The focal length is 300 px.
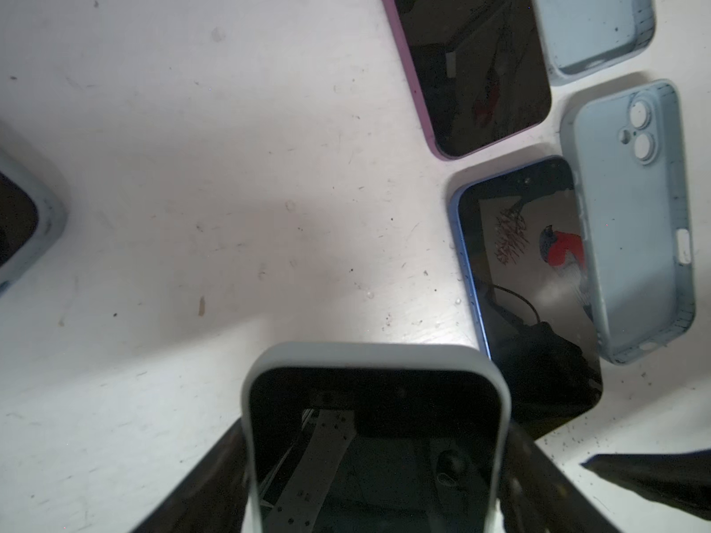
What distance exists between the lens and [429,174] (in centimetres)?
14.8

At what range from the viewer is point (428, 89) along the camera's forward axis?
0.136 meters

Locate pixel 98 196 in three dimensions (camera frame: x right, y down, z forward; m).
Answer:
(-0.101, -0.026, 0.124)

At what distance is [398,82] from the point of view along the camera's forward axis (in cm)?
14.0

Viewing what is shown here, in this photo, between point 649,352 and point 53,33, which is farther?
point 649,352

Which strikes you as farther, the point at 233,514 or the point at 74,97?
the point at 74,97

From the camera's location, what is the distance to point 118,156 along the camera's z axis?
123 millimetres

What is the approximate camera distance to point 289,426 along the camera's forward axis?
0.083 meters

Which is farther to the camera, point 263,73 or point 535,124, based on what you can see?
point 535,124

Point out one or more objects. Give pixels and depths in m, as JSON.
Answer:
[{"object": "pale phone case", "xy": [373, 438], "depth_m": 0.083}, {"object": "blue-edged bare phone", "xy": [532, 286], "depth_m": 0.160}, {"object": "pink-edged bare phone", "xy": [478, 79], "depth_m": 0.140}]

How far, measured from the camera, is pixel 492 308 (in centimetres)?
15.6

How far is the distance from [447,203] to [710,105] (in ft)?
0.649

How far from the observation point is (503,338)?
160mm

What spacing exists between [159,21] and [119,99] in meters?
0.033

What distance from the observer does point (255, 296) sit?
0.457 ft

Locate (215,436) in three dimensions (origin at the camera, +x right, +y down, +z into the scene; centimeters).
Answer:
(-6.4, 7.3, 14.2)

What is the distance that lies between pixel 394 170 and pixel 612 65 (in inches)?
5.67
